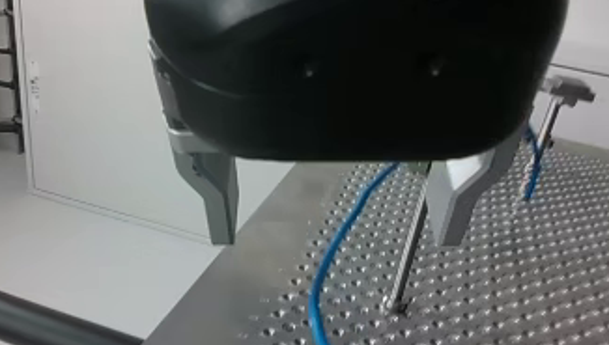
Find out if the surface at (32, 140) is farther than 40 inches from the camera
yes
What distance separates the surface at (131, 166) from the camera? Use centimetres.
Estimated at 162.6 centimetres.
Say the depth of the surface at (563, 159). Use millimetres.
About 744 millimetres.
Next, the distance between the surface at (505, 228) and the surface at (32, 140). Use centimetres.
Around 153.6 centimetres.
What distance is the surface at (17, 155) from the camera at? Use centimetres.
Roughly 198.6 centimetres from the viewpoint.
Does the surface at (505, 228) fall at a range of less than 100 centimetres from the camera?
yes
